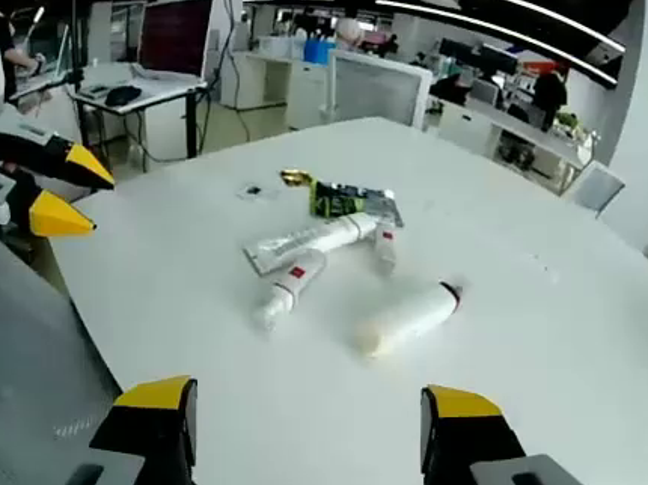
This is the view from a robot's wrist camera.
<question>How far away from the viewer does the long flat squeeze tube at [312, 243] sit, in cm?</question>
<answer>It's 41.0 centimeters away.</answer>
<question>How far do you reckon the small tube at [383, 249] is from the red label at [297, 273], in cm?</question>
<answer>13.2 centimeters or so.</answer>
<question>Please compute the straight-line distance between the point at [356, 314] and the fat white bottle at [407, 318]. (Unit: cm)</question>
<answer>My estimate is 6.5 centimeters.</answer>
